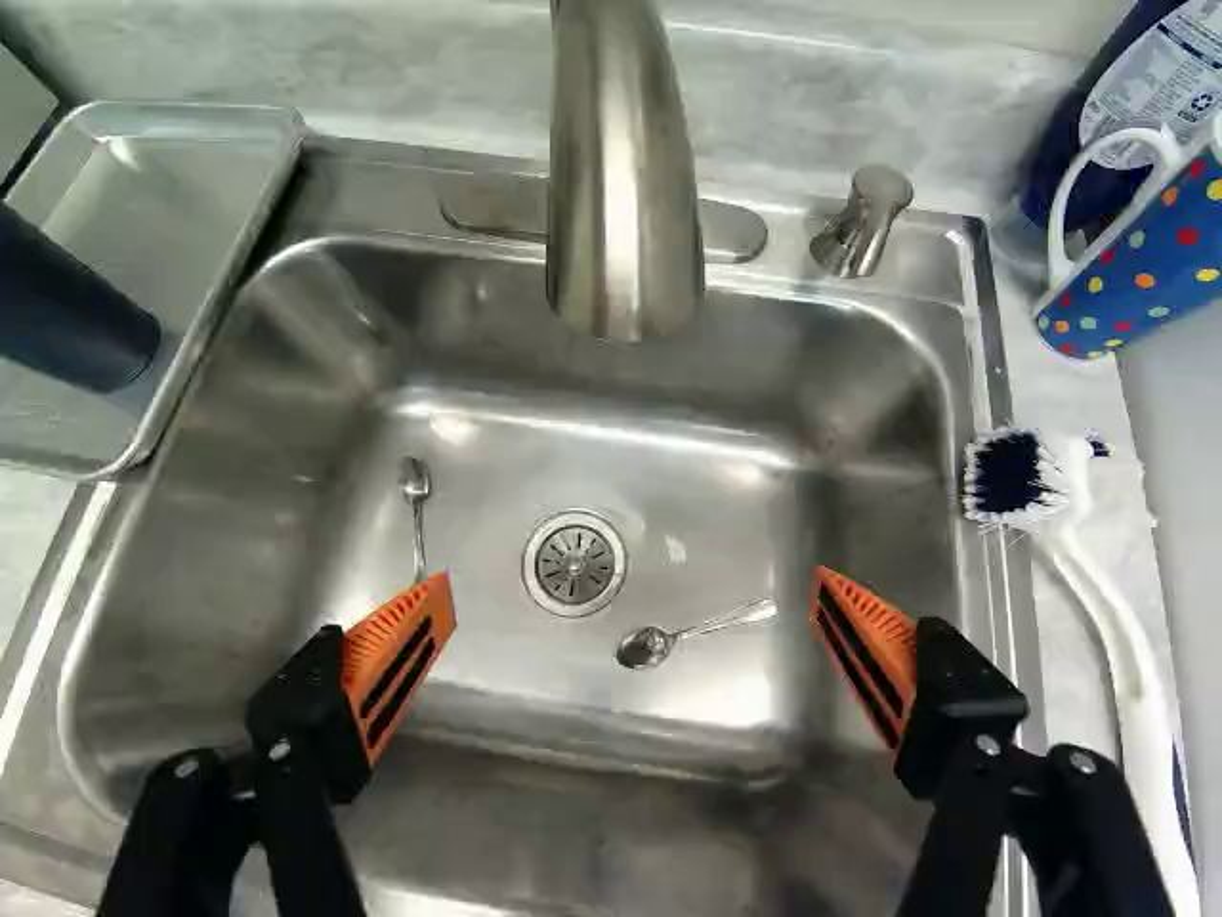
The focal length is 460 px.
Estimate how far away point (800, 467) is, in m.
0.502
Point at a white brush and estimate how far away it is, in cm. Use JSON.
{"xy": [1121, 631], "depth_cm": 25.6}
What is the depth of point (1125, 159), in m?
0.273
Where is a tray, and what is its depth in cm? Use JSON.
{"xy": [201, 213], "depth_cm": 36.5}
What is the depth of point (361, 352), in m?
0.457
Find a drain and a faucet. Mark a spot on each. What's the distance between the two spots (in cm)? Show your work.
Drain: at (573, 566), depth: about 50.9 cm
Faucet: at (623, 213), depth: about 12.8 cm
Difference across the image: about 18.2 cm
Depth difference = 50.9 - 12.8 = 38.1 cm
Total distance = sqrt(difference across the image^2 + depth difference^2) = sqrt(18.2^2 + 38.1^2) = 42.2 cm
